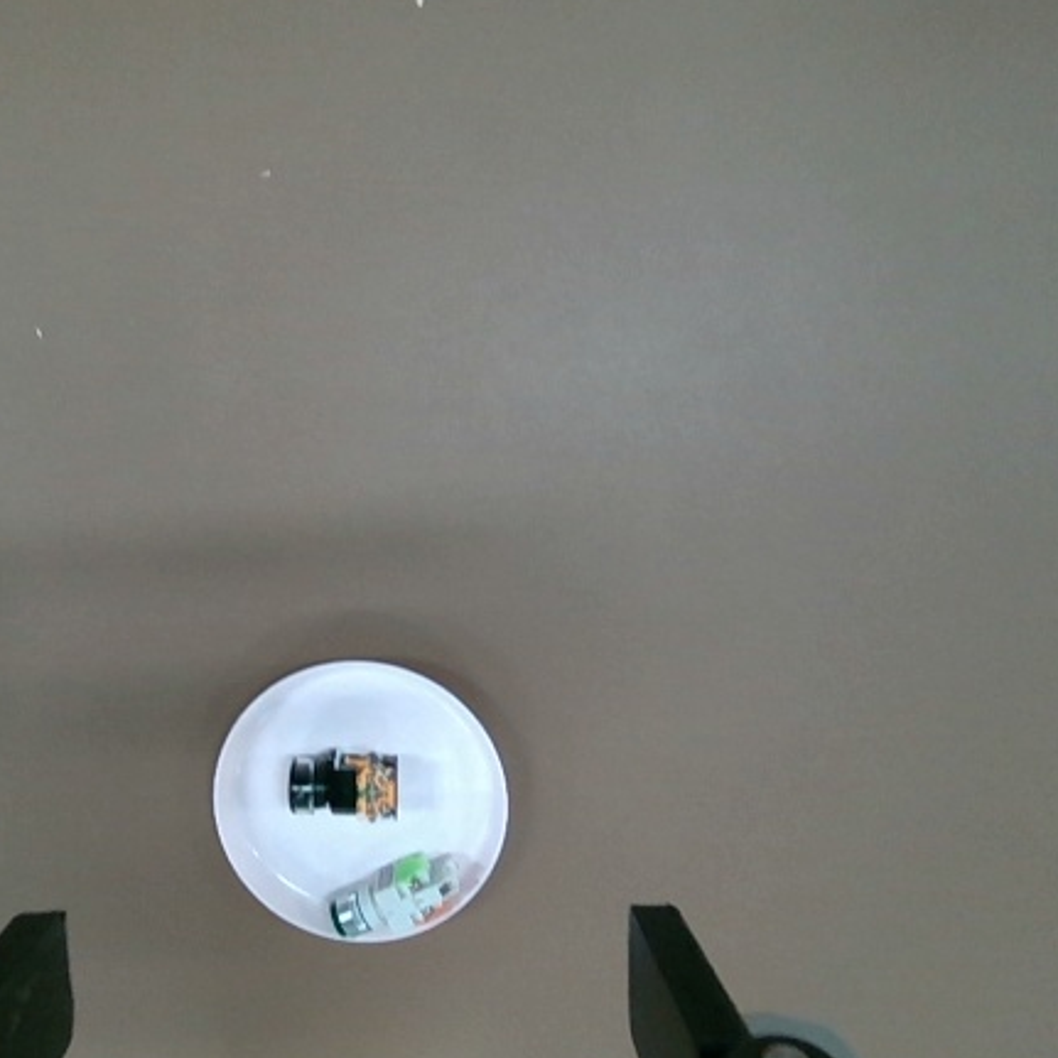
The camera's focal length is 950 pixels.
object width the white plate:
18.6 cm
the orange switch depth:
57.6 cm
Euclidean distance the orange switch at pixel (x=349, y=784) to the white plate at pixel (x=261, y=838):
8.4 cm
